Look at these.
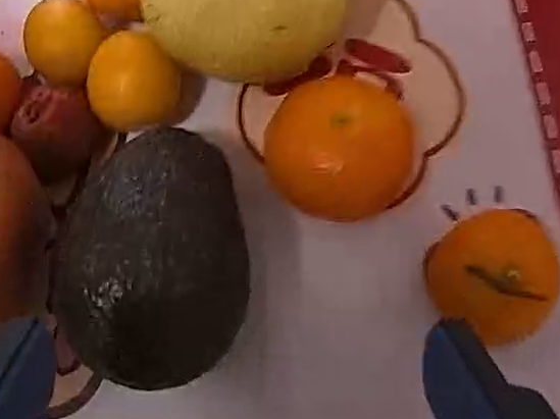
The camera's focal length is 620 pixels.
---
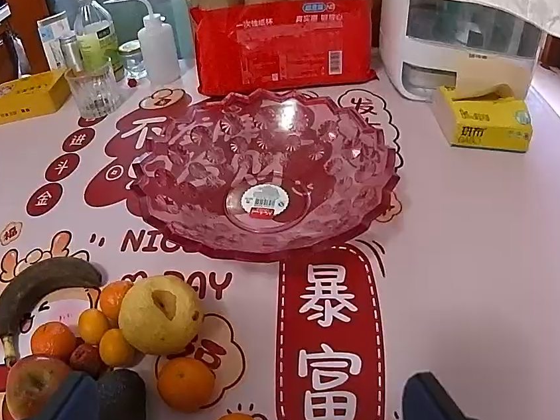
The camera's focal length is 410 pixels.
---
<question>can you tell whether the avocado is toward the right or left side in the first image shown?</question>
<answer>Left</answer>
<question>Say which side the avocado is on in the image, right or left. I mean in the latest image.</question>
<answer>Left</answer>
